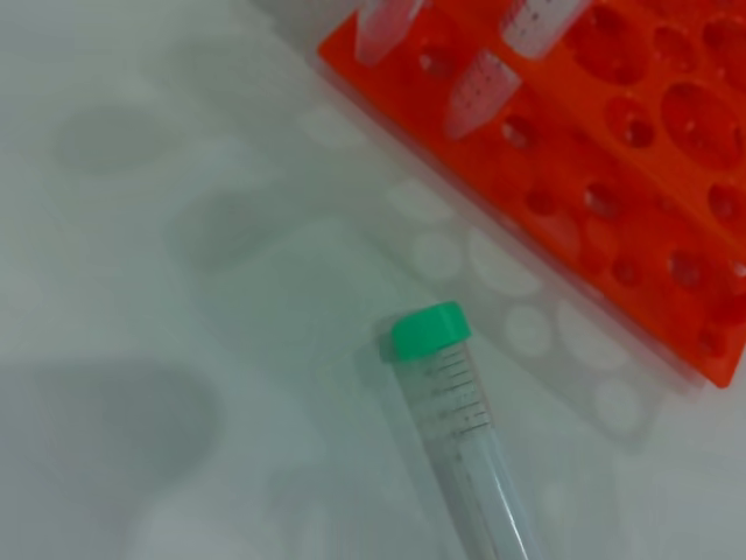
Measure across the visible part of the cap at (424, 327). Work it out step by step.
True span: about 1.2 cm
Endpoints: (417, 311), (435, 352)
Apparent span = sqrt((435 - 417)^2 + (352 - 311)^2) = 45 px
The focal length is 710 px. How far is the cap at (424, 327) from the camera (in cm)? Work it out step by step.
Depth = focal length * true span / apparent span = 710 * 1.2 / 45 = 18.9 cm
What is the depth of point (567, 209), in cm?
23.0
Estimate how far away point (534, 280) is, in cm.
22.6
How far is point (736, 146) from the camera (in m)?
0.20
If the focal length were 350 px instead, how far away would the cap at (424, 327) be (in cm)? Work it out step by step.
Depth = focal length * true span / apparent span = 350 * 1.2 / 45 = 9.3 cm
